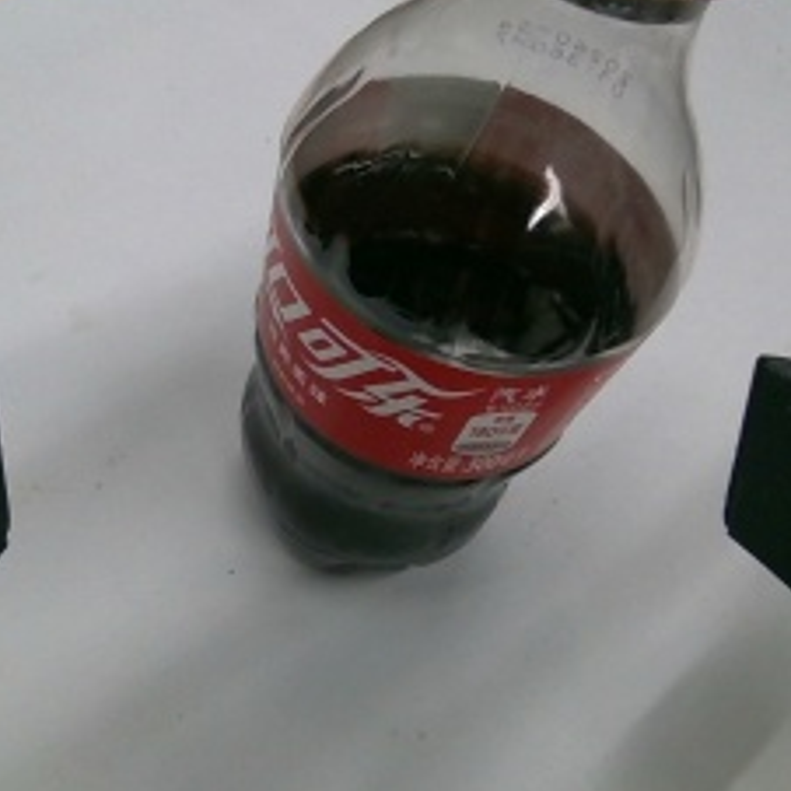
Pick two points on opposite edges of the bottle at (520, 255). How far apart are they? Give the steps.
Actual size ≈ 6.3 cm
Opposite edges: (277, 188), (668, 297)
Size in the image = √((668 − 277)² + (297 − 188)²) = 406 px
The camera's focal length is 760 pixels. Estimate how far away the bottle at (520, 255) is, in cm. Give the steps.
Distance from the camera = focal length × actual size / size in the image = 760 × 6.3 / 406 = 11.8 cm
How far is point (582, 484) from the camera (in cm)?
20.1
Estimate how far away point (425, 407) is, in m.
0.119
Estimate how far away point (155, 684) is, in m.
0.160
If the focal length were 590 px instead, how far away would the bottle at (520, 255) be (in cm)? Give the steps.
Distance from the camera = focal length × actual size / size in the image = 590 × 6.3 / 406 = 9.2 cm
